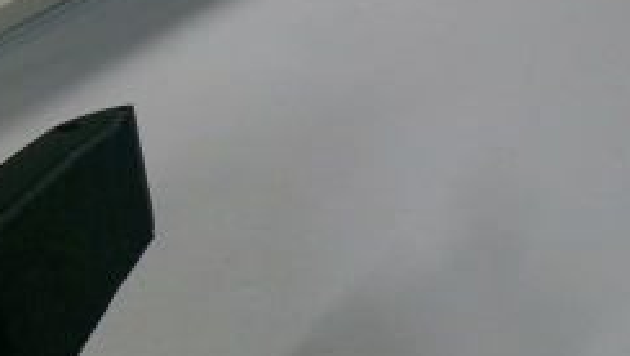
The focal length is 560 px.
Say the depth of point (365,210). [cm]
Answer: 16.9 centimeters
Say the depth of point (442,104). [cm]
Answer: 18.9 centimeters
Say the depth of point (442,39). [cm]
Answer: 20.6 centimeters
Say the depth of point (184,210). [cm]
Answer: 17.5 centimeters
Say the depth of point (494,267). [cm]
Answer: 15.5 centimeters
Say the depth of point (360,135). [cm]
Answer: 18.5 centimeters
